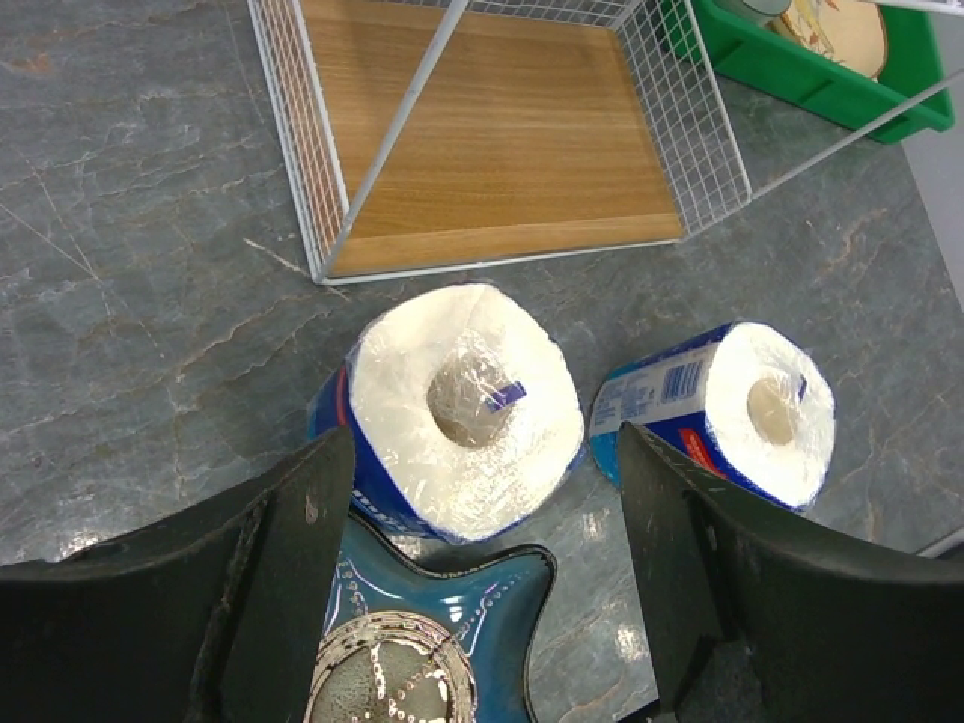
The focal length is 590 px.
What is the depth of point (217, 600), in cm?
7.5
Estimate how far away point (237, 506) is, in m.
0.091
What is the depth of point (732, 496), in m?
0.096
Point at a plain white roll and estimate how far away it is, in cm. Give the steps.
Position in the image: (476, 473)
Edges: (404, 303), (535, 509)
Apparent size = sqrt((535 - 404)^2 + (509 - 303)^2) = 244 px
True size: about 10.3 cm
Distance from the camera = focal length * true size / apparent size = 590 * 10.3 / 244 = 24.9 cm
